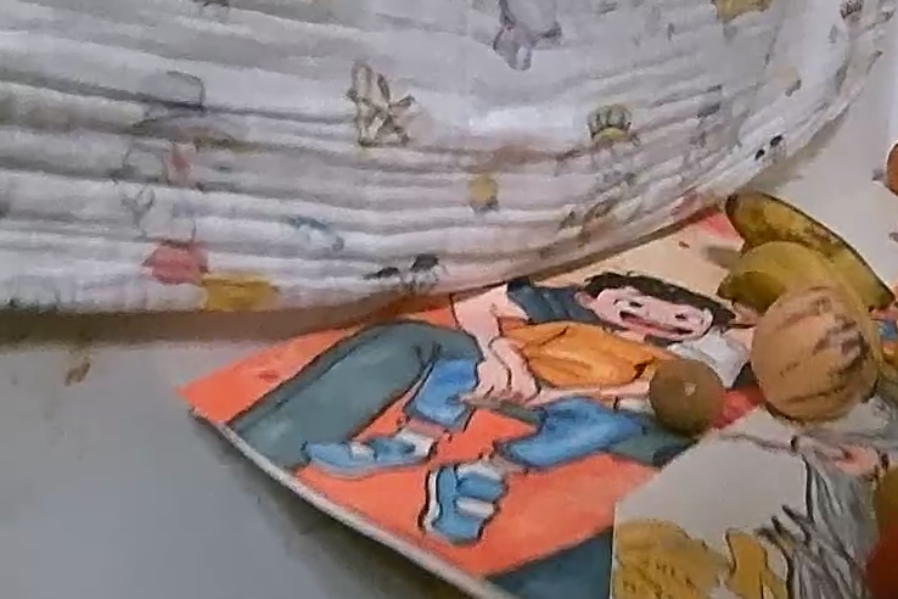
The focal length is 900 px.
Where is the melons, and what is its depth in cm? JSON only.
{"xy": [815, 353], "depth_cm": 32.4}
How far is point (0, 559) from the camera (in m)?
0.263
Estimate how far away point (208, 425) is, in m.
0.316
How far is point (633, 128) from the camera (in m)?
0.426
